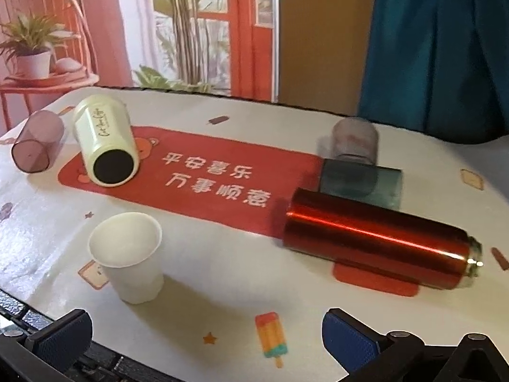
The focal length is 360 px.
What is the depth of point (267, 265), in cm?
35.1
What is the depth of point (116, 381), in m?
0.273
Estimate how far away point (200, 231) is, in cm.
39.0
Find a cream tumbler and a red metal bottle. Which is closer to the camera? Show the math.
Cream tumbler: pixel (105, 148), depth ≈ 41.2 cm
Red metal bottle: pixel (380, 242), depth ≈ 29.9 cm
Compare the depths: 29.9 < 41.2
Closer to the camera: red metal bottle
